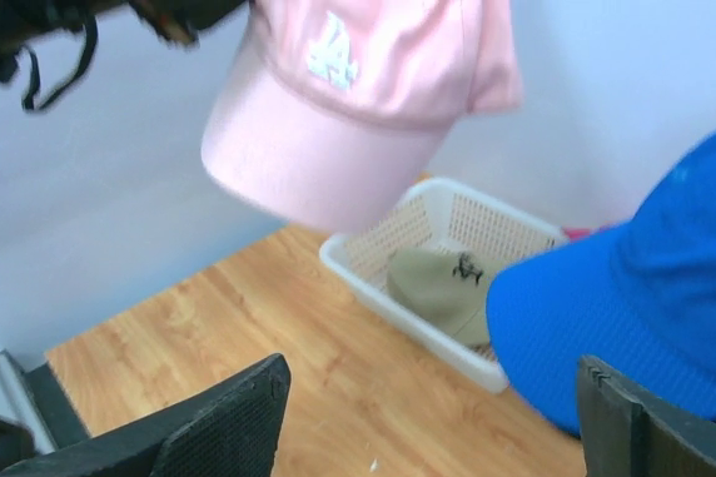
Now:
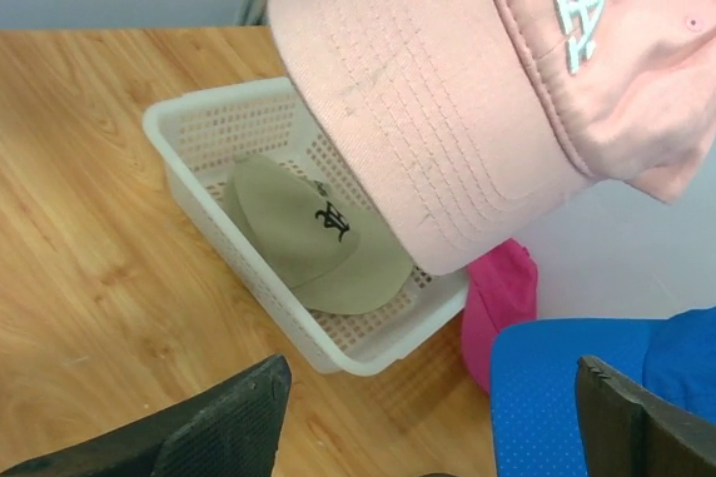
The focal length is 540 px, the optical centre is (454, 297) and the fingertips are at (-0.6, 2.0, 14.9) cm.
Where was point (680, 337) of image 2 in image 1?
[635, 222]
